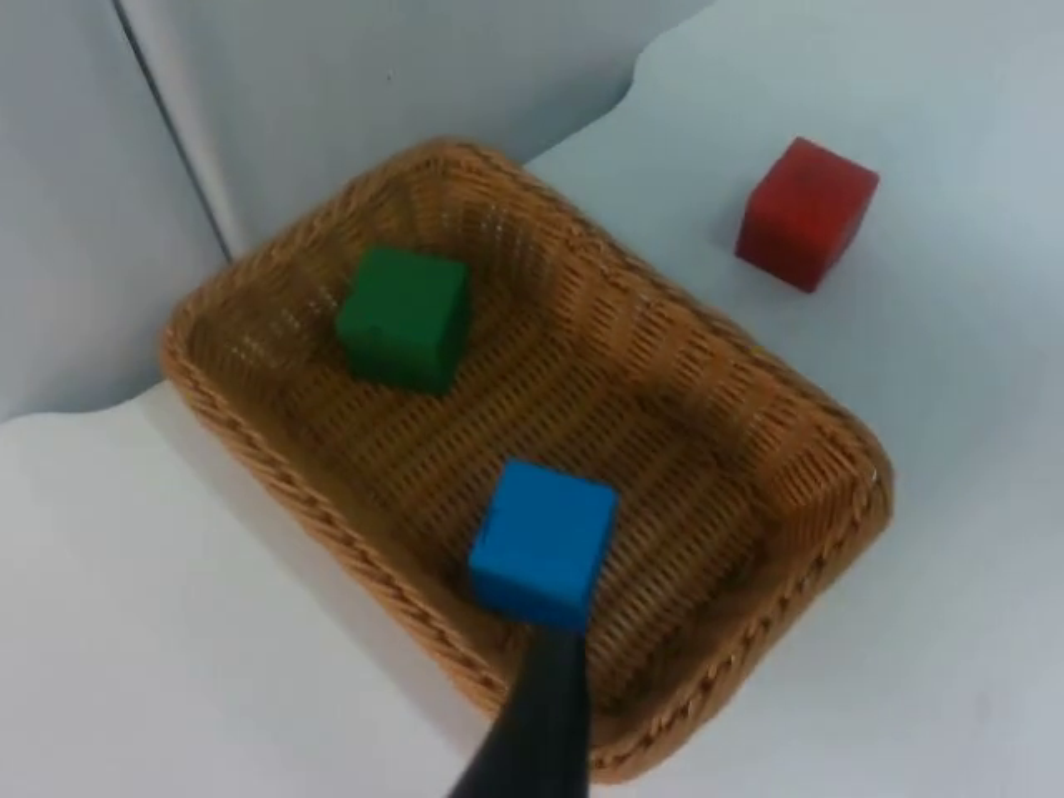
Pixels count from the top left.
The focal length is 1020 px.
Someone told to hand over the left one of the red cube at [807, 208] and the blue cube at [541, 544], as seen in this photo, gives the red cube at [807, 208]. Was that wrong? yes
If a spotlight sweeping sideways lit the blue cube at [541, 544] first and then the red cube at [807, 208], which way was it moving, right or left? right
